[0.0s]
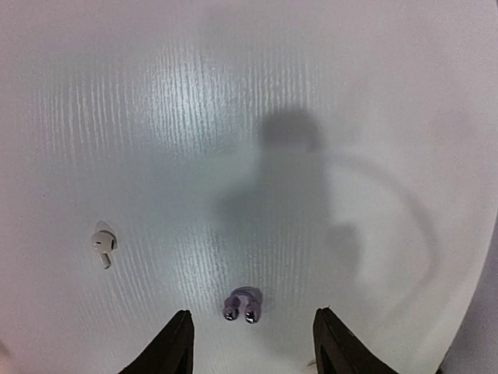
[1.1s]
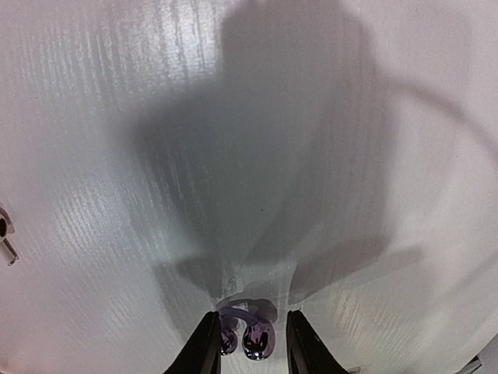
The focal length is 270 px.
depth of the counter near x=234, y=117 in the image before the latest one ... 16.5 centimeters
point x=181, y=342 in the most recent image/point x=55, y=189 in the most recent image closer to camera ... point x=55, y=189 in the most recent image
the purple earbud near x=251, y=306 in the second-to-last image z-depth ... 19.0 centimeters
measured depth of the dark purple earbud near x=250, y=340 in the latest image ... 9.0 centimeters
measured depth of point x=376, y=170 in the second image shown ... 7.4 centimeters
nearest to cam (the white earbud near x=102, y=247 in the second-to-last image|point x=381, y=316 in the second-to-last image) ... the white earbud near x=102, y=247 in the second-to-last image
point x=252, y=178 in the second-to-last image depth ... 17.5 centimeters
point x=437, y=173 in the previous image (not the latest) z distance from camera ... 18.6 centimeters
